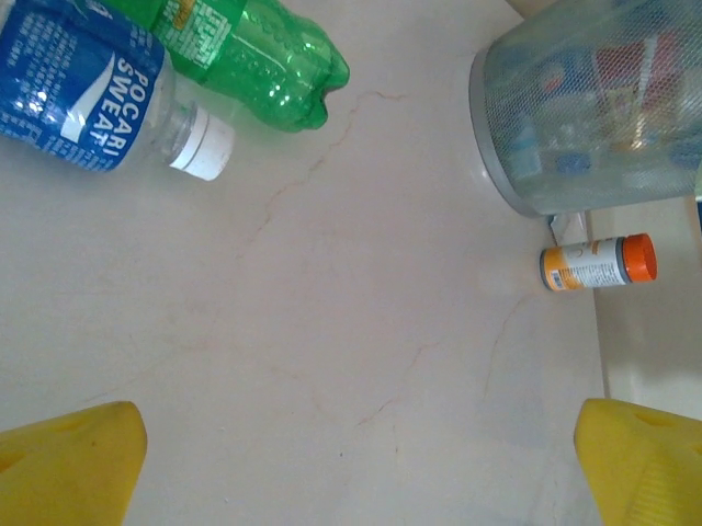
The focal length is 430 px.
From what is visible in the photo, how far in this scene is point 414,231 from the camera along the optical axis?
1.178ft

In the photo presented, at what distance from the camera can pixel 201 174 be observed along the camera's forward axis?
0.20 metres

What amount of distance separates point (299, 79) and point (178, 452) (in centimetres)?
20.1

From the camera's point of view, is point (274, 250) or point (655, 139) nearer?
point (274, 250)

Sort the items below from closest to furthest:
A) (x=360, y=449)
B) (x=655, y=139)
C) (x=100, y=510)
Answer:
1. (x=100, y=510)
2. (x=360, y=449)
3. (x=655, y=139)

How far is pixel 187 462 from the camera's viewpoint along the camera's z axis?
0.21 metres

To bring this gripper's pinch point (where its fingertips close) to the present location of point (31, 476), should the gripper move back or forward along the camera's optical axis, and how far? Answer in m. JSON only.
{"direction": "back", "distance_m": 0.030}

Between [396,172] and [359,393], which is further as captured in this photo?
[396,172]

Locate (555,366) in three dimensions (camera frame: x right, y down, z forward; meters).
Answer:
(0.240, 0.123, 0.505)

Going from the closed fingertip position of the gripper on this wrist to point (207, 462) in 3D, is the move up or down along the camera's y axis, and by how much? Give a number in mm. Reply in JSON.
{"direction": "down", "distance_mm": 68}

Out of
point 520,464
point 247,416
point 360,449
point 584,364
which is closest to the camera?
point 247,416

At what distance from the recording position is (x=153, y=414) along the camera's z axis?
0.672 feet

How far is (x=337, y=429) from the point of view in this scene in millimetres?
278

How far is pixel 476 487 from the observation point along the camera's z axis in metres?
0.37

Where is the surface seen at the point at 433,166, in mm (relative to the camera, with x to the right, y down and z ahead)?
(74, -87, 391)

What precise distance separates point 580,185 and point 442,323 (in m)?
0.20

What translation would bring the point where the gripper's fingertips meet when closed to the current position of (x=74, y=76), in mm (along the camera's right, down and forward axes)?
(-98, -100, 55)

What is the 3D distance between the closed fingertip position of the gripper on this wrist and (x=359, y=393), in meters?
0.21

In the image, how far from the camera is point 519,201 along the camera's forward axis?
473 mm

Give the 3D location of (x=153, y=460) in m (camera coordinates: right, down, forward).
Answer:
(-0.094, 0.094, 0.202)

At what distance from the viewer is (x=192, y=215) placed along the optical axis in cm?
23.1

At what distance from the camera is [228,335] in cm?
23.6

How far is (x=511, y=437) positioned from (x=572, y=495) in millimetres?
153

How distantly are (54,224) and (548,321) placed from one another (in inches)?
19.48

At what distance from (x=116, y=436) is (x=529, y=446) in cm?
45.1

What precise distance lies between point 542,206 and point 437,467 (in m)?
0.30

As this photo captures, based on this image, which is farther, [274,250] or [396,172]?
[396,172]
